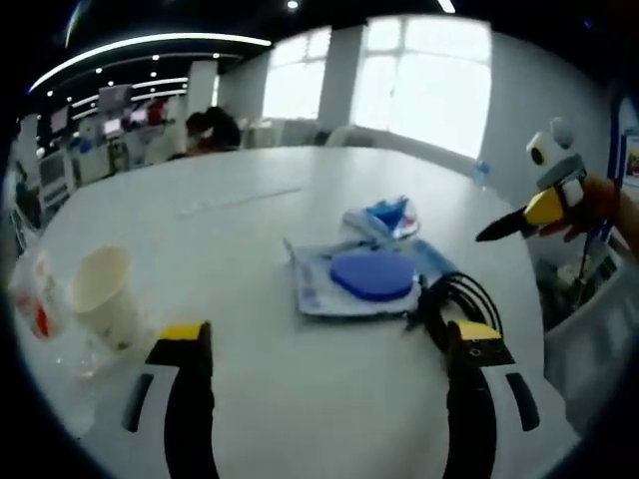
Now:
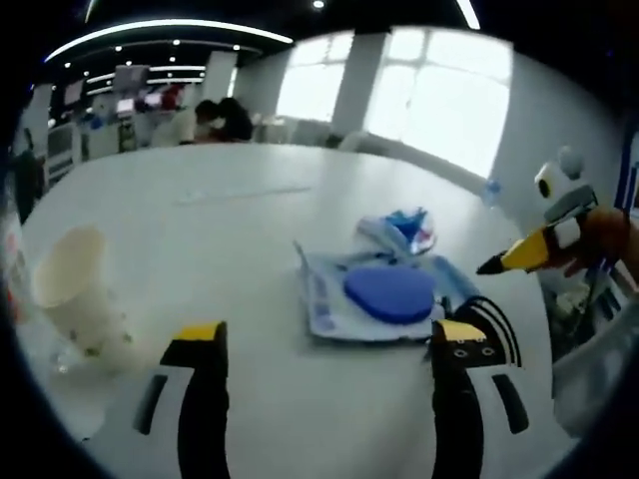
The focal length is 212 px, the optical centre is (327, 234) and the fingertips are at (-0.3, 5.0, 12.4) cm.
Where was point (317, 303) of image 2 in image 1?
[305, 288]
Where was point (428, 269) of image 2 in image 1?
[409, 253]
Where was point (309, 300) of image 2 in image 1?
[297, 287]
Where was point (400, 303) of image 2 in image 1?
[382, 284]
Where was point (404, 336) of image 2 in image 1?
[383, 311]
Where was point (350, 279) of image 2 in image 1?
[335, 266]
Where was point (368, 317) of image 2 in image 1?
[352, 297]
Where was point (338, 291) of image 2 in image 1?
[324, 277]
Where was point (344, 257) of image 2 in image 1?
[329, 248]
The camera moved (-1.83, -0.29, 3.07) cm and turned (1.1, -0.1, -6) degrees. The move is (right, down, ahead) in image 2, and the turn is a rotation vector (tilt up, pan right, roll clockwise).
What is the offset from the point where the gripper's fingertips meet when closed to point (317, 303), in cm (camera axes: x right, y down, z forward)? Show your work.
Match in image 1: (305, 288)
Lens distortion: too large to triangulate
Estimated depth ~ 16.2 cm
Right of the camera ~ -0.8 cm
Down from the camera ~ 5.5 cm
From the fingertips = (right, down, depth) - fingertips = (-0.8, 5.5, 16.2) - (-0.3, 5.0, 12.4) = (-0.5, 0.5, 3.8) cm
Between the fingers? no
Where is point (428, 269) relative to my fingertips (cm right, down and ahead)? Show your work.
Match in image 1: (409, 253)
Lens distortion: too large to triangulate
Estimated depth ~ 25.2 cm
Right of the camera ~ 13.2 cm
Down from the camera ~ 4.6 cm
From the fingertips = (right, down, depth) - fingertips = (13.2, 4.6, 25.2) - (-0.3, 5.0, 12.4) = (13.5, -0.4, 12.8) cm
Between the fingers? no
